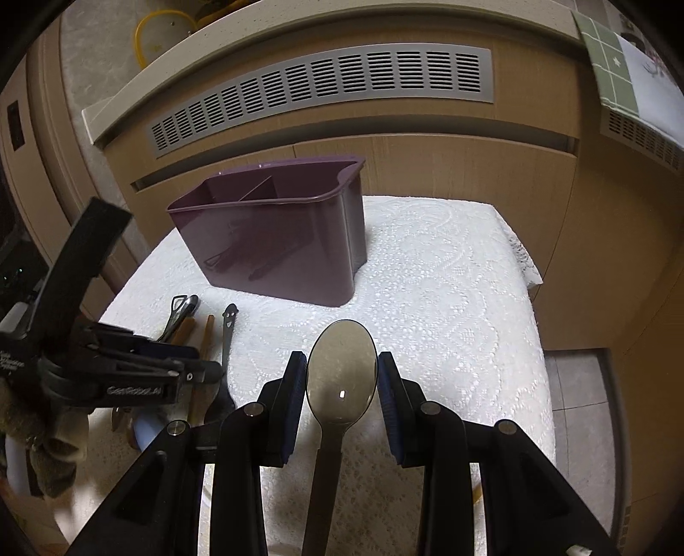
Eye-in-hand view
Report the depth value at the purple utensil caddy at pixel x=282, y=240. [centimetres] Roughly is fine.
=> 19 centimeters
what's the real distance the purple utensil caddy at pixel x=282, y=240 to the grey vent grille at pixel x=325, y=90
[centimetres] Roughly is fine.
=> 25 centimeters
Estimate depth: the grey vent grille at pixel x=325, y=90. [centimetres] Roughly is fine.
=> 28 centimeters
How distant is the point at x=179, y=147 from the point at x=464, y=335 in centimetres? Roughly is fine.
=> 53 centimeters
Find how much deeper the point at x=390, y=218 is than the large metal spoon at pixel x=342, y=372 in this image. [centimetres] Roughly is fine.
=> 21 centimeters
